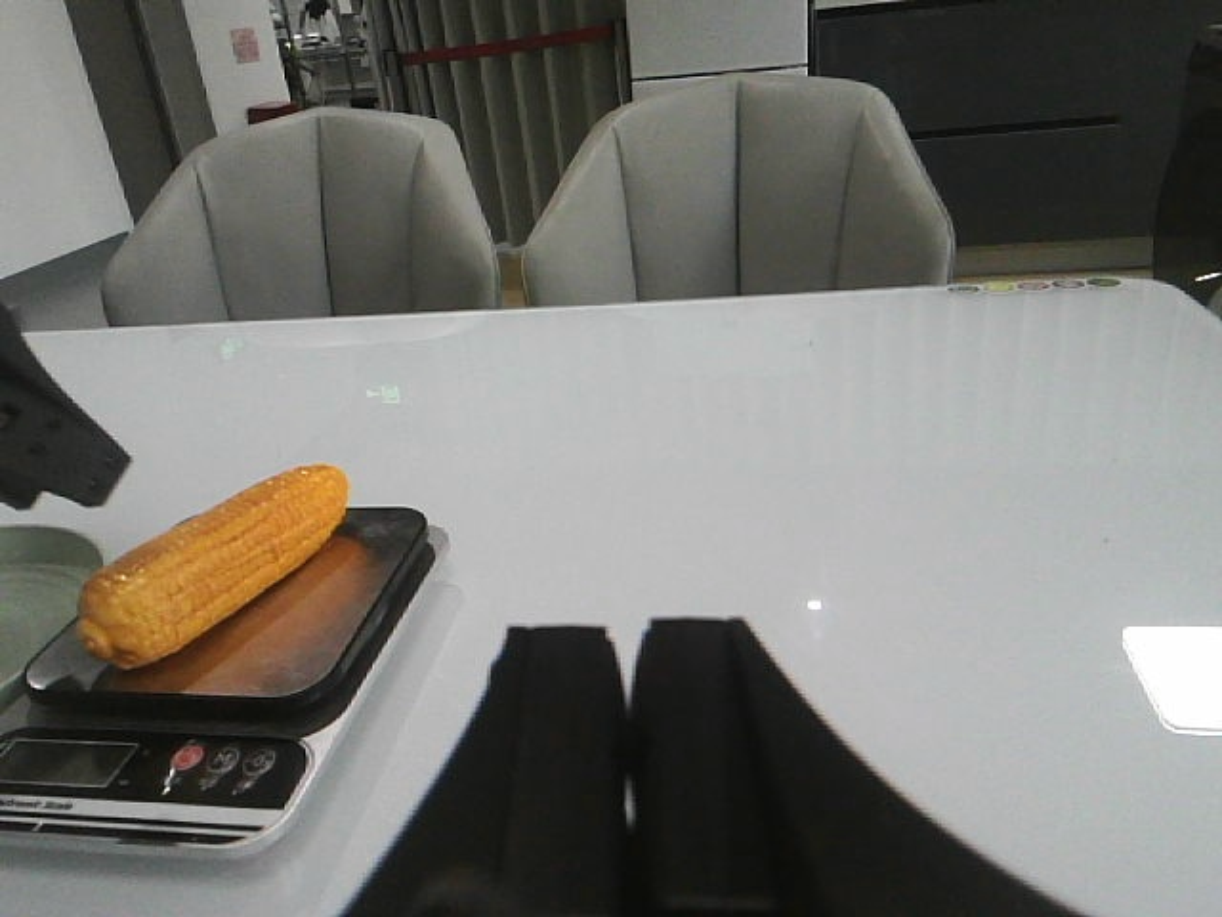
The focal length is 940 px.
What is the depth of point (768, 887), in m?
0.08
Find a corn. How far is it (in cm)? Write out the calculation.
Pixel: (188, 577)
Endpoints: (85, 642), (346, 483)
Apparent span = √((346 − 85)² + (642 − 483)²) = 306 px
True span ≈ 12.8 cm
Distance from the camera = focal length × true span / apparent span = 940 × 12.8 / 306 = 39.3 cm
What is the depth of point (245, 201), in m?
1.18
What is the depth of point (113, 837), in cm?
31.8
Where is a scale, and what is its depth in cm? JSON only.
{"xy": [197, 749], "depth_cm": 35.1}
